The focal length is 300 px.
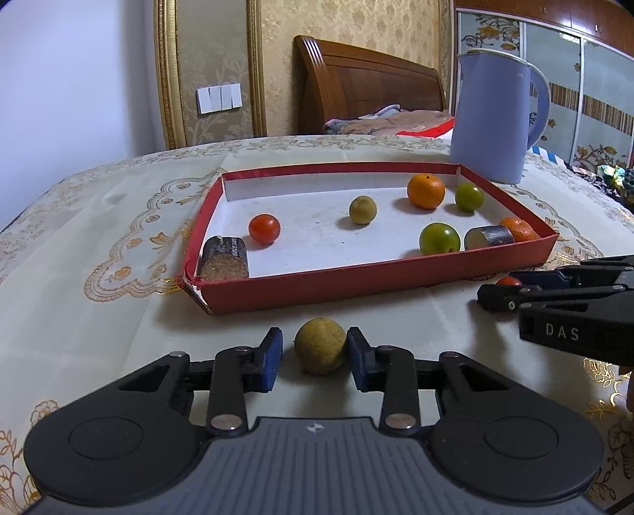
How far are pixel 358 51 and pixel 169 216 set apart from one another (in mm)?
1475

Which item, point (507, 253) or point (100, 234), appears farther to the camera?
point (100, 234)

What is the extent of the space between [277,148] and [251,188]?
0.804ft

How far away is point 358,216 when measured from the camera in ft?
0.898

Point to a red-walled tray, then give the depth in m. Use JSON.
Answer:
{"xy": [356, 285], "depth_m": 0.190}

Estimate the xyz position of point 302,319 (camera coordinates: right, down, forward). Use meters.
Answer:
(-0.008, 0.035, 0.186)

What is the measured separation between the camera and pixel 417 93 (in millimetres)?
1794

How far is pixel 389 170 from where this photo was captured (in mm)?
348

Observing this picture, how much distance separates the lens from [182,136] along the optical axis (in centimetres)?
80.4

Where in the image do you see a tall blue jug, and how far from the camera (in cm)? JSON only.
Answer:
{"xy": [493, 118], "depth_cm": 38.0}

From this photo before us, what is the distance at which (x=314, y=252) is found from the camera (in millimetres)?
247

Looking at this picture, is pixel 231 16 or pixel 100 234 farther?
pixel 231 16

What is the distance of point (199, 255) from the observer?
8.08 inches

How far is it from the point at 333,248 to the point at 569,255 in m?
0.269

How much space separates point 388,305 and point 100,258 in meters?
0.273

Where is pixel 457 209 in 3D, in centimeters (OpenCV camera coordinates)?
(16.6, -6.3, 31.5)

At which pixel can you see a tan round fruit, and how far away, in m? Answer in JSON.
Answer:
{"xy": [320, 346], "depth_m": 0.138}

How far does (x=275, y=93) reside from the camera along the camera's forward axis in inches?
42.05

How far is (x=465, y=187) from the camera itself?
30.0 cm

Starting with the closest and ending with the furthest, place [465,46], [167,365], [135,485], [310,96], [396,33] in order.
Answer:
[135,485], [167,365], [310,96], [396,33], [465,46]
